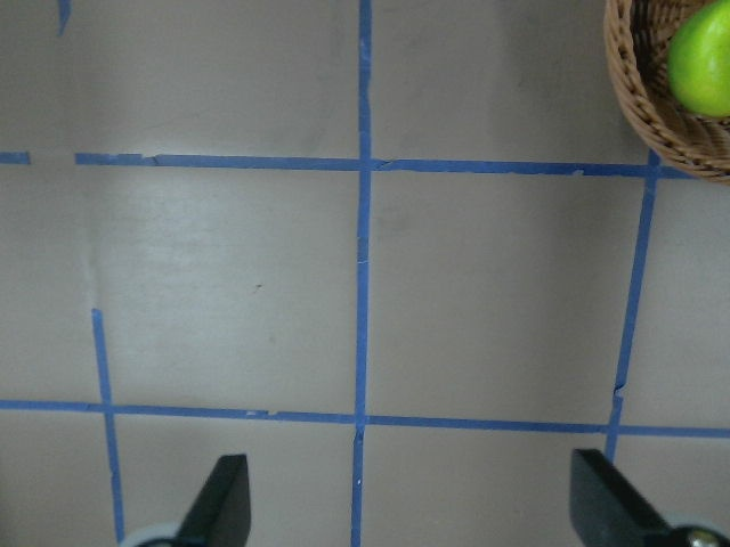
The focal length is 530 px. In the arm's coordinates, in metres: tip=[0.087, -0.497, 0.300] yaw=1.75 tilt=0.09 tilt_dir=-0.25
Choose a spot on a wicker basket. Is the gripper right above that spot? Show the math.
Wicker basket: at (690, 141)
Where the gripper would land: (395, 270)
Error right in the image ≈ 0.213 m
Error up in the image ≈ 0.102 m
Image right, in the arm's axes = (cos(yaw), sin(yaw)) = (cos(1.75), sin(1.75)) = (-0.178, 0.984)
Image up, in the arm's axes = (-sin(yaw), cos(yaw)) = (-0.984, -0.178)
Move = error right · image right + error up · image up = 0.213 · (-0.178, 0.984) + 0.102 · (-0.984, -0.178) = (-0.138, 0.191) m
Target = tip + move = (0.087, -0.497) + (-0.138, 0.191) = (-0.051, -0.306) m
Distance to move = √((-0.138)² + 0.191²) = 0.236 m
Lined up (within 0.02 m)? 0.236 ≥ 0.02, so no
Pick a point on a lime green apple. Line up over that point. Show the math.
Lime green apple: at (698, 63)
Where the gripper would land: (395, 270)
Error right in the image ≈ 0.203 m
Error up in the image ≈ 0.152 m
Image right, in the arm's axes = (cos(yaw), sin(yaw)) = (cos(1.75), sin(1.75)) = (-0.178, 0.984)
Image up, in the arm's axes = (-sin(yaw), cos(yaw)) = (-0.984, -0.178)
Move = error right · image right + error up · image up = 0.203 · (-0.178, 0.984) + 0.152 · (-0.984, -0.178) = (-0.186, 0.173) m
Target = tip + move = (0.087, -0.497) + (-0.186, 0.173) = (-0.099, -0.324) m
Distance to move = √((-0.186)² + 0.173²) = 0.254 m
Lined up to begin with (within 0.02 m)? 0.254 ≥ 0.02, so no
